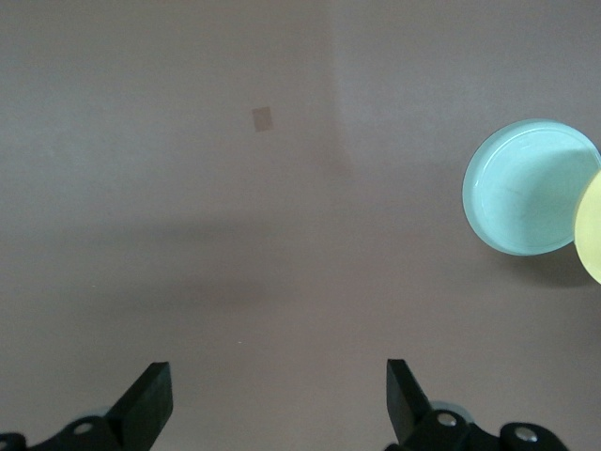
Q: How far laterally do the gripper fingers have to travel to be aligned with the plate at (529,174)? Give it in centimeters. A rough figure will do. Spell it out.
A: right thirty centimetres
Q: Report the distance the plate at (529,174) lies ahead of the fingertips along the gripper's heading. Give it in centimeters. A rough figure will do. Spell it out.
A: thirty centimetres
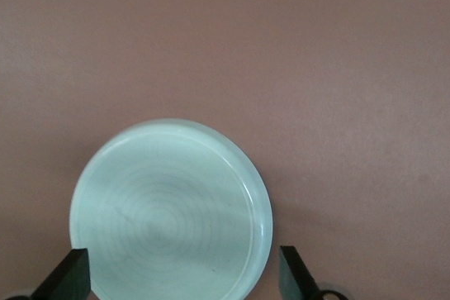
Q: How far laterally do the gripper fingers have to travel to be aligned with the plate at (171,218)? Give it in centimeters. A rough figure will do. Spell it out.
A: left two centimetres
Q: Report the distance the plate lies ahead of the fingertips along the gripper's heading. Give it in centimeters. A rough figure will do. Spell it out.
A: ten centimetres
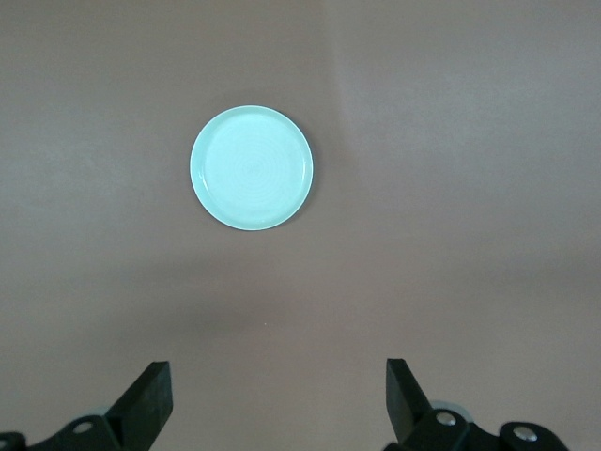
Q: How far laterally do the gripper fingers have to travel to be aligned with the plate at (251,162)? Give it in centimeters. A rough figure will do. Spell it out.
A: left seven centimetres
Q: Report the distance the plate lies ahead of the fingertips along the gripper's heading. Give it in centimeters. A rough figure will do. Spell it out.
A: forty centimetres
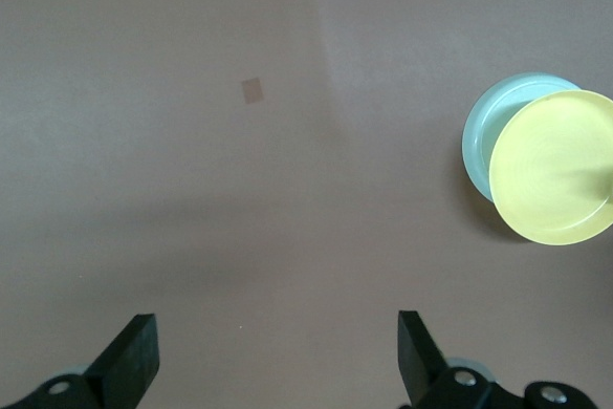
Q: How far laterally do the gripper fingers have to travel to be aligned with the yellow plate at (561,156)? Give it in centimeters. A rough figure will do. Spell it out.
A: right thirty centimetres
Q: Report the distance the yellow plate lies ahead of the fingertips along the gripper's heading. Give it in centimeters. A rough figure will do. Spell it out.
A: thirty-one centimetres
